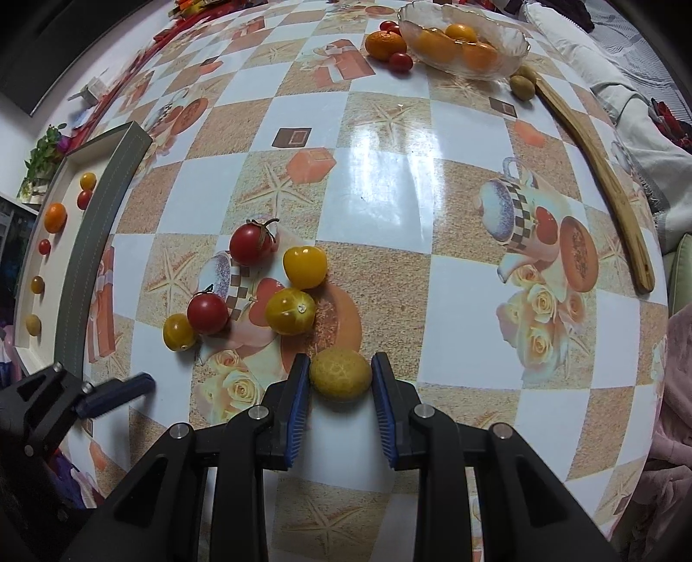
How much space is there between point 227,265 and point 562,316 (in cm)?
20.2

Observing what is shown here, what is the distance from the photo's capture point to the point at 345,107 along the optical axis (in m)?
0.160

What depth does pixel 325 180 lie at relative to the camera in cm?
14.9

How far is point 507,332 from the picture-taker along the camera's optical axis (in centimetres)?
12.0

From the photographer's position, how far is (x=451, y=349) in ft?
0.404

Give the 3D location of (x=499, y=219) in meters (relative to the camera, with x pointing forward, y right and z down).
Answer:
(0.132, 0.094, -0.044)

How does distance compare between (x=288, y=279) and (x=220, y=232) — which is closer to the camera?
(x=288, y=279)

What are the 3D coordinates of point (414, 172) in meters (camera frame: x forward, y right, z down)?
(0.143, 0.045, -0.073)

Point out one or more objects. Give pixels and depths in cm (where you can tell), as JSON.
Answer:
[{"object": "table", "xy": [389, 195], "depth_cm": 14.2}, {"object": "shallow tray", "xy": [100, 241]}, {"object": "mandarin", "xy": [385, 44]}, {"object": "long wooden utensil", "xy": [606, 182]}, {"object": "glass bowl", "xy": [515, 61]}, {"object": "dull yellow fruit", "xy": [341, 374], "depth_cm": 10.7}]

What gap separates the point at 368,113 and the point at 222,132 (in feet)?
0.378

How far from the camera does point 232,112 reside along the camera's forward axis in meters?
0.175

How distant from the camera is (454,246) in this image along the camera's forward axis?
0.132 meters

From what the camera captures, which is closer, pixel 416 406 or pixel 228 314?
pixel 416 406

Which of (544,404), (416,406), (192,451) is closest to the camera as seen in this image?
(192,451)

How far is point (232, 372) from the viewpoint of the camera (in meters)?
0.135

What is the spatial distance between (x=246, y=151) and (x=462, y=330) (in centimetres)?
18.1

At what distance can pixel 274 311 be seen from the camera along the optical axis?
0.388 feet

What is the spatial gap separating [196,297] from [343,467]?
0.389 feet
